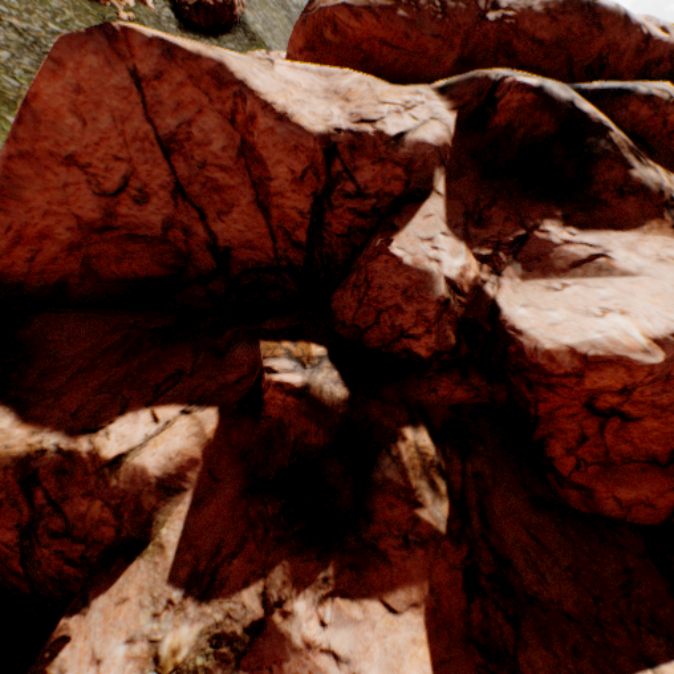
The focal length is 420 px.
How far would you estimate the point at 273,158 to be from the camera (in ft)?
56.1

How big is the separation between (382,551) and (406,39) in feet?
80.6

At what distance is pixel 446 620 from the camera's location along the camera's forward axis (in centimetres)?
1180

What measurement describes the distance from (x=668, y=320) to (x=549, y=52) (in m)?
16.2

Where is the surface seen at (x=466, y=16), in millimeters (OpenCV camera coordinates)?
(6800, -16948, 22476)

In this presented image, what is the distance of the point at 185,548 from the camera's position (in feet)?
41.7

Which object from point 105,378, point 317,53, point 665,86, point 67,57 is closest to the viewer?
point 105,378

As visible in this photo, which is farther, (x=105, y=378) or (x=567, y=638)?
(x=105, y=378)

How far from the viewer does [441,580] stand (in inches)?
482

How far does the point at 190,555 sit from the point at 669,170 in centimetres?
2425

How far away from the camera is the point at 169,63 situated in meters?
17.0

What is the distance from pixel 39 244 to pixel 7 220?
1.41 m

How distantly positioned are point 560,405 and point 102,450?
46.9 feet

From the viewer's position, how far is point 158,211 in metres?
18.6

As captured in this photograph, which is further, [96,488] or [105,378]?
[105,378]

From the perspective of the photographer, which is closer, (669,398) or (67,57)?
(669,398)

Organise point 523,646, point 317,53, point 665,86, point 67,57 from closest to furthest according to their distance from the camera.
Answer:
point 523,646
point 67,57
point 665,86
point 317,53

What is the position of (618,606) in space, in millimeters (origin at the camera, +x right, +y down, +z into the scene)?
(7731, 7418, 12064)

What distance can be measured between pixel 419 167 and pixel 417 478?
1172 cm

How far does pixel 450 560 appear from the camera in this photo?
40.9ft

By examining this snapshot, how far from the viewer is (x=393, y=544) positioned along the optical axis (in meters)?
12.7

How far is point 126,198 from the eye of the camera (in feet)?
59.6

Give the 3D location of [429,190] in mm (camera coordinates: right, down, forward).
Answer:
(3657, -5871, 17036)
